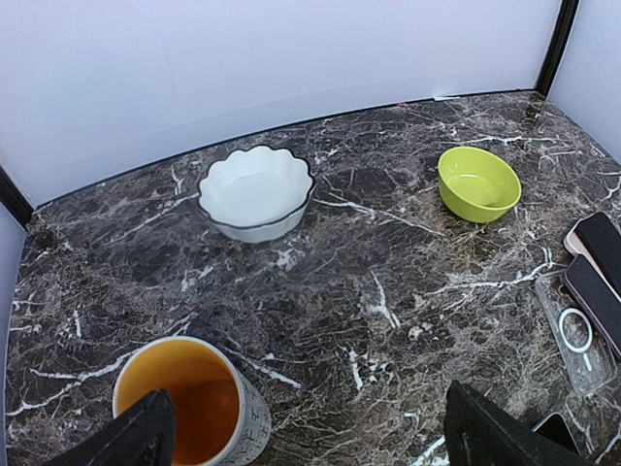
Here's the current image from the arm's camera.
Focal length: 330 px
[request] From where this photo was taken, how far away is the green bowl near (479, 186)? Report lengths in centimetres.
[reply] 40.5 cm
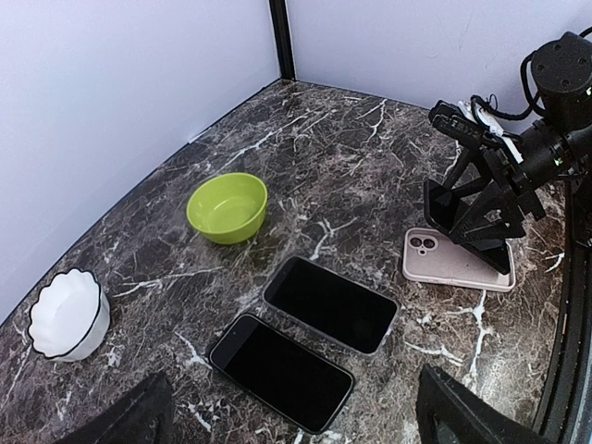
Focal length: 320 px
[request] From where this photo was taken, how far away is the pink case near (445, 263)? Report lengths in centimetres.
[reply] 36.4 cm
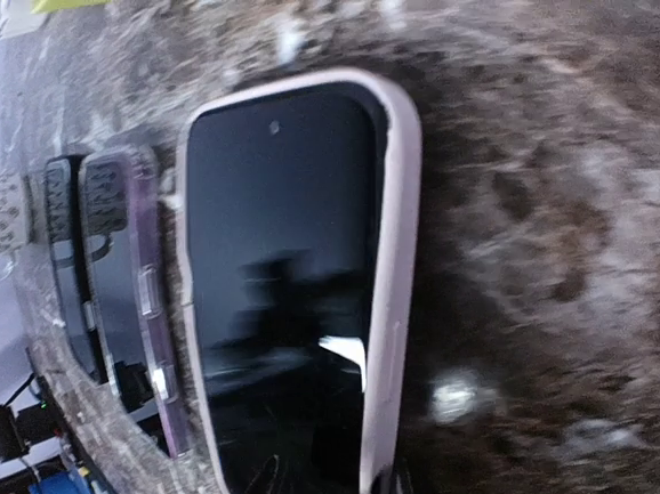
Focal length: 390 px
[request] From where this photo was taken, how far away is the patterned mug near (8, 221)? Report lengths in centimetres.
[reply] 29.9 cm
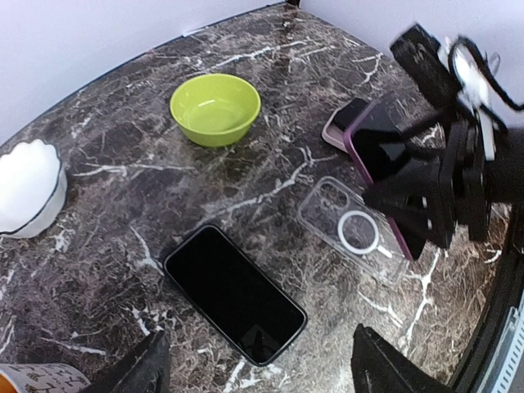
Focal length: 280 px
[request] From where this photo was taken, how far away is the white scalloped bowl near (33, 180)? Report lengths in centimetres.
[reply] 30.2 cm
